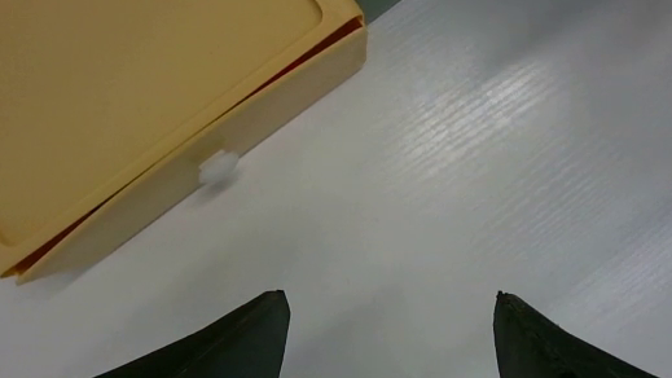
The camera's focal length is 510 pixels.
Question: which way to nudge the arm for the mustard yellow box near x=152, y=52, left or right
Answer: Left.

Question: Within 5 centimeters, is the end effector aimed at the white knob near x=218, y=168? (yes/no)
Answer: No.

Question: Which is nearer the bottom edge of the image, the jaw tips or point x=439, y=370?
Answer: Point x=439, y=370.

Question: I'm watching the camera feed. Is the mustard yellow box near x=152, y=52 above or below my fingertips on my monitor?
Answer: Above.

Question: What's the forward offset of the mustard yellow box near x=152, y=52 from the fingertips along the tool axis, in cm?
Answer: 10.8 centimeters.

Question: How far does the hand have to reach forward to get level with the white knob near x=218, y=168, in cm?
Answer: 9.6 centimeters.

